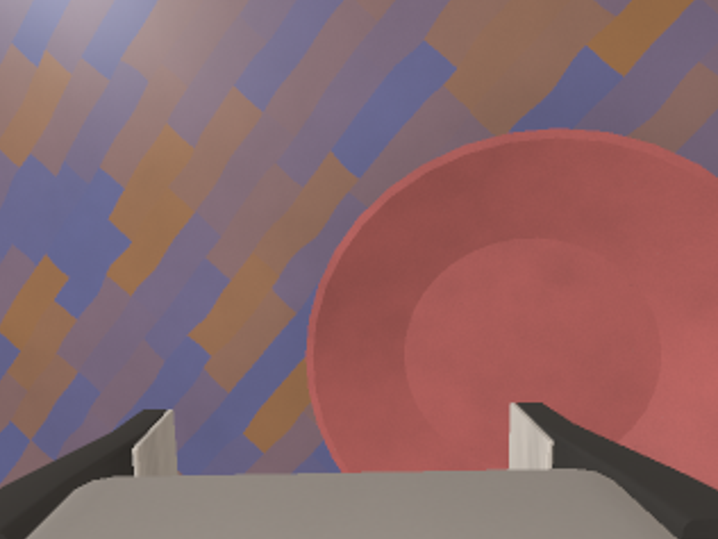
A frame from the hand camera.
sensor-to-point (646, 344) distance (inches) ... 7.7
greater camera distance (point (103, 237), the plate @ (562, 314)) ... point (103, 237)
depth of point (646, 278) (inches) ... 7.5
